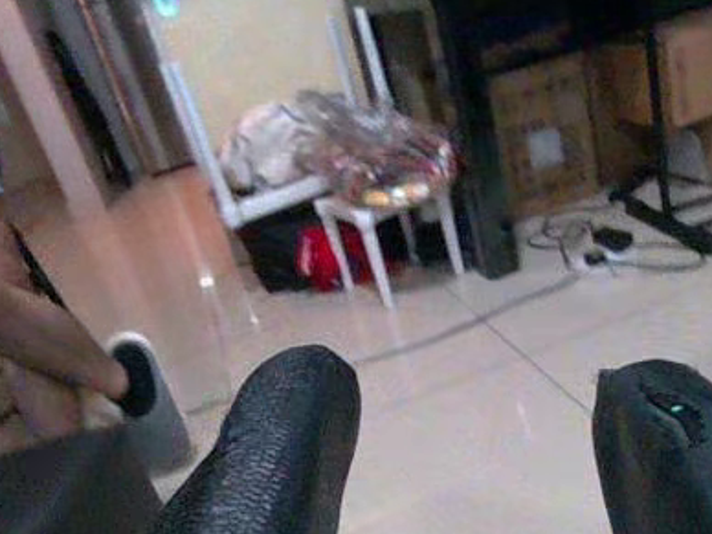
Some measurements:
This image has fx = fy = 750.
**Question:** Locate a white stool with one point.
**Answer:** 380,213

**Question:** Please tell me the depth of the surface at 349,186 as seen from the camera. Measure in centimeters.
**Answer:** 175.3

**Question:** How far is the surface at 6,457 away from the surface at 17,397 in centimeters?
**Answer:** 30.7

